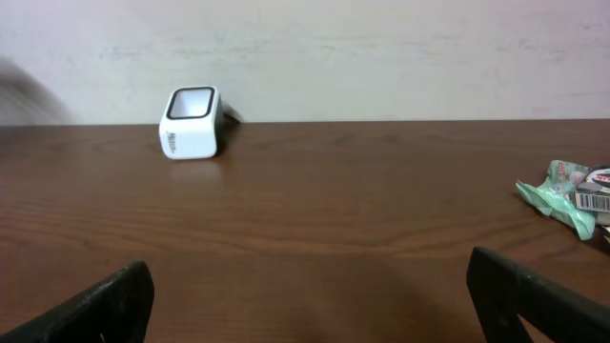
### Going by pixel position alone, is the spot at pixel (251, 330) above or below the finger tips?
below

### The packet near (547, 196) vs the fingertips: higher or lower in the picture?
higher

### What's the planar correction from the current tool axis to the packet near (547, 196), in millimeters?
268 mm to the right, 95 mm down

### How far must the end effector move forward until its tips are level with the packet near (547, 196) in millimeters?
roughly 224 mm

